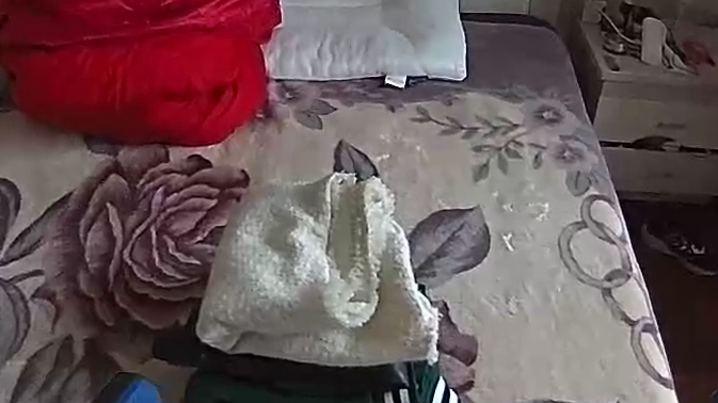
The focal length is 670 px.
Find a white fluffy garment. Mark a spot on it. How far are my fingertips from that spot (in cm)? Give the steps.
Where the fingertips would meet: pixel (448, 366), depth ≈ 12.9 cm
White fluffy garment: pixel (309, 268), depth ≈ 91.9 cm
Forward = object depth − fingertip depth = 91.9 − 12.9 = 79.0 cm
Right of the fingertips ≈ -18.8 cm
Down from the fingertips ≈ 8.4 cm
Distance = √(forward² + right² + down²) = √(79.0² + (-18.8)² + 8.4²) = 81.6 cm
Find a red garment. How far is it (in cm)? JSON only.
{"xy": [138, 17], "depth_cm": 123.7}
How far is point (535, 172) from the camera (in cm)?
143.0
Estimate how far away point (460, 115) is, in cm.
156.1
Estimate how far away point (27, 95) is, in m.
1.214
